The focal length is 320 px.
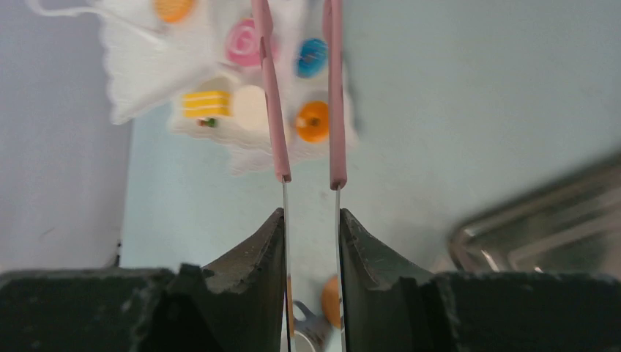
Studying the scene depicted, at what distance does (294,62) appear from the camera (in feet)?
1.243

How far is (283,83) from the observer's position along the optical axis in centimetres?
39.0

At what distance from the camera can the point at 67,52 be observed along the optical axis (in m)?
0.651

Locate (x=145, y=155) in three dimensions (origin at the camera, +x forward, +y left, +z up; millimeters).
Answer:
(703, 377, 48)

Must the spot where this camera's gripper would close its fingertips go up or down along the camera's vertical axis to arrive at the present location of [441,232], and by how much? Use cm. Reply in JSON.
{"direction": "down", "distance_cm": 6.0}

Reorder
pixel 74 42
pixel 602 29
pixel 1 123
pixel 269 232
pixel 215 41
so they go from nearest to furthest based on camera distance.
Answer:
pixel 269 232
pixel 215 41
pixel 602 29
pixel 1 123
pixel 74 42

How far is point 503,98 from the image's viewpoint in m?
0.407

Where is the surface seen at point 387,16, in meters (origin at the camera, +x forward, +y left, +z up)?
(0.471, -0.111, 0.240)

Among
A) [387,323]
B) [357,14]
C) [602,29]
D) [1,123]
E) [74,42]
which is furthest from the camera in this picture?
[74,42]

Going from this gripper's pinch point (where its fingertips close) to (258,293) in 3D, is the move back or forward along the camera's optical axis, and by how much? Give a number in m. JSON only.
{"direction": "back", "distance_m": 0.072}

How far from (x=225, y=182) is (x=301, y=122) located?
0.685 feet

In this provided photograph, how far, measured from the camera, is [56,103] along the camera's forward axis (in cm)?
65.0

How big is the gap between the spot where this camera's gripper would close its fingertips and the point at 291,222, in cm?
40.1

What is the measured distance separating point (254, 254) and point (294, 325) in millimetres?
427

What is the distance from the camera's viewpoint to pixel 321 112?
1.588ft

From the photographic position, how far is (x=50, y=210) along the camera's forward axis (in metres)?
0.676

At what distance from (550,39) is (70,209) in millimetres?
940

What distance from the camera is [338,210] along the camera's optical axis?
0.507 meters

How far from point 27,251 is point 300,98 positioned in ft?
2.156

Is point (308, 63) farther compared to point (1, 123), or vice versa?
point (1, 123)

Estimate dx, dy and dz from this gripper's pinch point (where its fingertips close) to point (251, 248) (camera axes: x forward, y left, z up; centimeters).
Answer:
(-5.3, 1.8, -0.4)

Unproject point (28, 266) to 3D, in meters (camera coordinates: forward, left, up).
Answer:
(0.657, 0.601, -0.189)

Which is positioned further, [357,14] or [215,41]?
[357,14]

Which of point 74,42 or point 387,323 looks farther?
point 74,42

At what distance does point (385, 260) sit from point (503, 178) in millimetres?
396

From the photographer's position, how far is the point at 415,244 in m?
0.457

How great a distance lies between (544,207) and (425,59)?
0.250m
